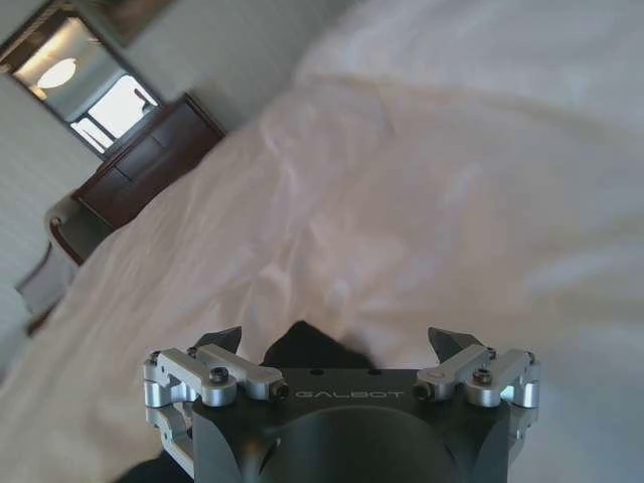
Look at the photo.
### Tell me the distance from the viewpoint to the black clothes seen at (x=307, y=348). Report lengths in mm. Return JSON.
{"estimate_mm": 298}

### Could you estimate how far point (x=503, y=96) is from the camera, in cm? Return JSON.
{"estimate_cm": 39.0}

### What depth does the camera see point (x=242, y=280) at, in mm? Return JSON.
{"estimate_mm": 523}

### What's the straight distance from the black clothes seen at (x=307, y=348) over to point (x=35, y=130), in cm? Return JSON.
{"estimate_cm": 371.8}

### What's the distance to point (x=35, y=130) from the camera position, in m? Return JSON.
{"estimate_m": 3.101}

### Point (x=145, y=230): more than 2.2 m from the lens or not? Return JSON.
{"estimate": false}

